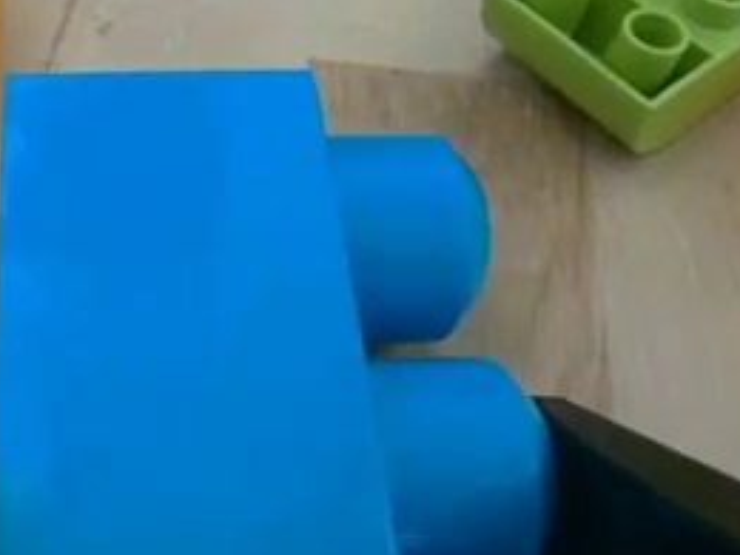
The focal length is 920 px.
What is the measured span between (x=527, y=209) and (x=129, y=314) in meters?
0.078

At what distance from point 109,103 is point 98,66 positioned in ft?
0.179

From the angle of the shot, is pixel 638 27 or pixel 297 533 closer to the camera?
pixel 297 533

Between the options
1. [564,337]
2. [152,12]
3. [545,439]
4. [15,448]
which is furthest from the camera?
[152,12]

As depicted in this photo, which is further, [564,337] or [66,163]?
[564,337]

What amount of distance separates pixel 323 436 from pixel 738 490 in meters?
0.036

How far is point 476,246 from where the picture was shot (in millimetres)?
111

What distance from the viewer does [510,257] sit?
0.143 m

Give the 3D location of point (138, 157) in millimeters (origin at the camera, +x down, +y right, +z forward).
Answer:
(-13, -25, 98)

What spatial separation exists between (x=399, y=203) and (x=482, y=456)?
3.0cm

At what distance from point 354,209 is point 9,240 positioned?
38mm

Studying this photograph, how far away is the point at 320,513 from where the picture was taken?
0.081m

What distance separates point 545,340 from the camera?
5.38 inches

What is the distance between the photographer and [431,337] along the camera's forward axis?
0.378 ft

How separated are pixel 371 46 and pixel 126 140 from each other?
0.240 ft

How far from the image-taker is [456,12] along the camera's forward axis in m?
0.170

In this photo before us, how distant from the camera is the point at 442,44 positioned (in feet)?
0.540

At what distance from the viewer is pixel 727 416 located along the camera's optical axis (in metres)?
0.135

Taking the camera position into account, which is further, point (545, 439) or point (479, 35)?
point (479, 35)

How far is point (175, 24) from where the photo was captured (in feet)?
0.519

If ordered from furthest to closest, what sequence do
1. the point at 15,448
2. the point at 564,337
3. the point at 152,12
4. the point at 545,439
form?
the point at 152,12
the point at 564,337
the point at 545,439
the point at 15,448

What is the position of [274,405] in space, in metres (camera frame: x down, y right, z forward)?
(0.012, -0.009, 0.086)

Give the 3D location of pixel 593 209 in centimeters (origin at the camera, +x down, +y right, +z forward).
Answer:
(-1.1, 3.4, 15.1)
